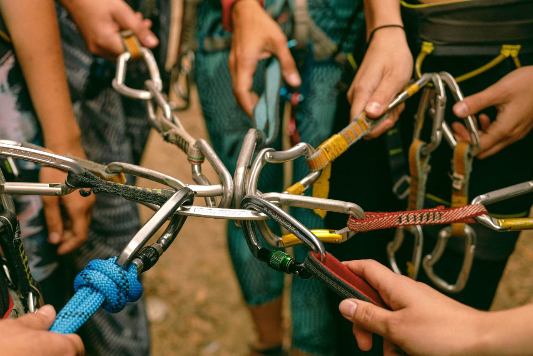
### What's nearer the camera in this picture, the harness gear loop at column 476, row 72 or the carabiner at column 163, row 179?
the carabiner

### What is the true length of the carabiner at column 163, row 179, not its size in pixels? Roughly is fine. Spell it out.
one hundred three millimetres

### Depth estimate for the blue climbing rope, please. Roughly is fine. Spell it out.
four hundred eighteen millimetres

